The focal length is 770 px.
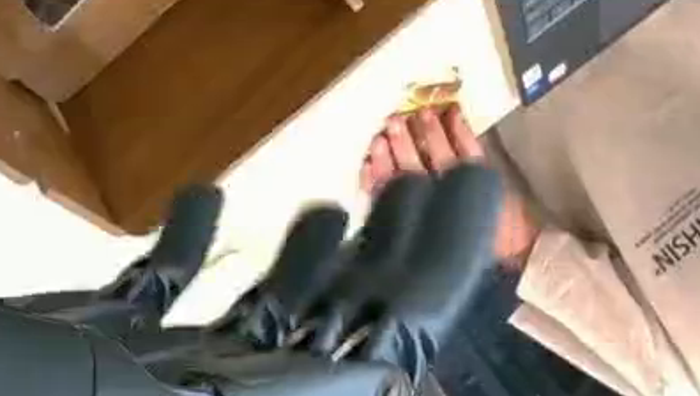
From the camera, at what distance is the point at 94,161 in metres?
0.24

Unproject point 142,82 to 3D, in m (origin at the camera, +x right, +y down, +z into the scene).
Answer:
(-0.065, -0.036, 0.237)

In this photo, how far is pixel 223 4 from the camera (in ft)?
0.76

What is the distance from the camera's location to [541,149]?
82.7 cm

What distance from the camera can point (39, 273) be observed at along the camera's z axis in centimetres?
44.3

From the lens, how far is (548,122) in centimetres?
82.3

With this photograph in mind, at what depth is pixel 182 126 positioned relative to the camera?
0.744 ft

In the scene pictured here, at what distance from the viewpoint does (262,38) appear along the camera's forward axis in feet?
0.73

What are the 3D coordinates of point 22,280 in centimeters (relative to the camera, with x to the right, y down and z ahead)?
(-18.9, 4.7, 43.6)

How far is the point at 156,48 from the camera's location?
238 mm

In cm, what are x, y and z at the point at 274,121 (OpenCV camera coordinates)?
(-2.1, -2.2, 21.5)

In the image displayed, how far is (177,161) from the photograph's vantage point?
8.83 inches
